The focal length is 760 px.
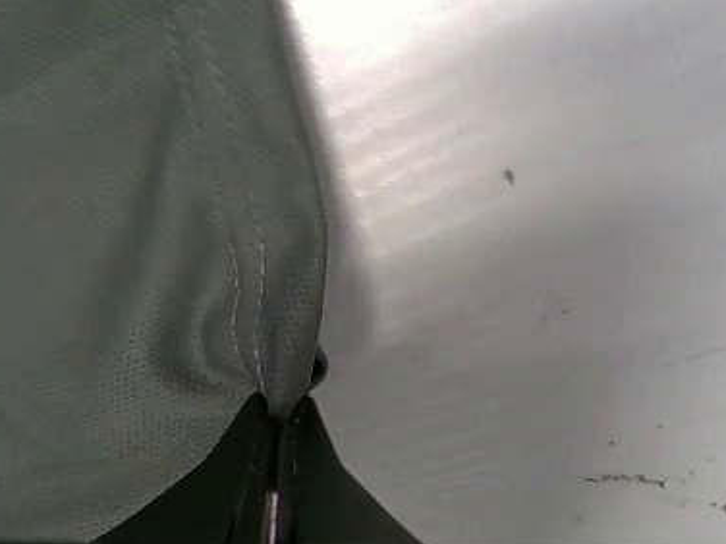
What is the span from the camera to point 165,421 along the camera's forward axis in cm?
15.4

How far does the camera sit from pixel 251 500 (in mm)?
91

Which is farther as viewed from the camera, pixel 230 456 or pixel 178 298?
pixel 178 298

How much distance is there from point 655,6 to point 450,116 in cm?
3.4

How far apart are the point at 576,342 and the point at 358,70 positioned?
0.063 meters

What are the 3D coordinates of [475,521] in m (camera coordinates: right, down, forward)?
(0.024, 0.053, 0.158)

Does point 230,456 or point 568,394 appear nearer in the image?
point 230,456

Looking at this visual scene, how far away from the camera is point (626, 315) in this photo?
13.9 centimetres

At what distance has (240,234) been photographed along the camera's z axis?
139mm

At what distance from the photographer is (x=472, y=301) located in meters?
0.141

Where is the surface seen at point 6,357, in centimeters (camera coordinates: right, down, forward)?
(-7.5, 1.8, 15.4)

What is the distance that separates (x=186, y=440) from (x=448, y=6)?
0.321ft

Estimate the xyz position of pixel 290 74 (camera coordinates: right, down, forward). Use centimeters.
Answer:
(-1.2, -3.3, 13.0)

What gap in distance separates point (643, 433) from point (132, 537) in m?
0.105

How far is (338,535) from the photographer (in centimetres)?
7.9

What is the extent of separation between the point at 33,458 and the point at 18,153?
0.226 ft

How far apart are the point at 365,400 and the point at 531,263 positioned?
0.138 feet

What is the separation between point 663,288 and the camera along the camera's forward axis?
0.136 m

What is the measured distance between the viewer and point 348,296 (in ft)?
0.470

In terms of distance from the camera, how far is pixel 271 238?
13.9 cm

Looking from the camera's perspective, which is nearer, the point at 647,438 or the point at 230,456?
the point at 230,456
